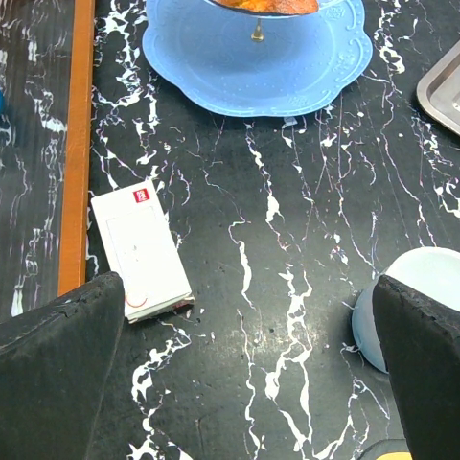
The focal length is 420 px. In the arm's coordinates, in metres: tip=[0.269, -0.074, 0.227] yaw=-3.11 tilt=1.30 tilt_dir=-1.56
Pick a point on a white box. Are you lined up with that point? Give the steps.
White box: pixel (133, 225)
Going straight down, the gripper lands at: (231, 361)
Error right in the picture ≈ -0.086 m
Error up in the picture ≈ 0.105 m
Picture right, in the arm's axes = (cos(yaw), sin(yaw)) = (cos(-3.11), sin(-3.11)) = (-1.000, -0.032)
Picture up, in the arm's axes = (-sin(yaw), cos(yaw)) = (0.032, -1.000)
Move = error right · picture right + error up · picture up = -0.086 · (-1.000, -0.032) + 0.105 · (0.032, -1.000) = (0.089, -0.102) m
Goal = tip + move = (0.269, -0.074) + (0.089, -0.102) = (0.358, -0.176) m
Distance to move = √(0.089² + (-0.102)²) = 0.135 m
Lined up (within 0.02 m)? 0.135 ≥ 0.02, so no
